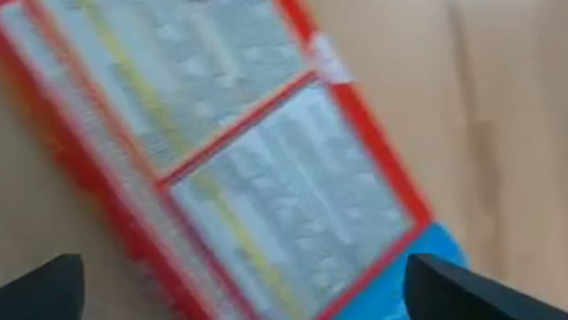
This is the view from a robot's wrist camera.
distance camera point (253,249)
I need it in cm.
Roughly 12.6 cm
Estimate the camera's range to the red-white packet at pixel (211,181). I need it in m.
Roughly 0.123 m
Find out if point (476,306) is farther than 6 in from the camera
No
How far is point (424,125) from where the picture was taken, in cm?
Roughly 18.9 cm
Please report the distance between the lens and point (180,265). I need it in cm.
Roughly 11.8 cm
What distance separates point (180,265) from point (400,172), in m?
Roughly 0.065 m
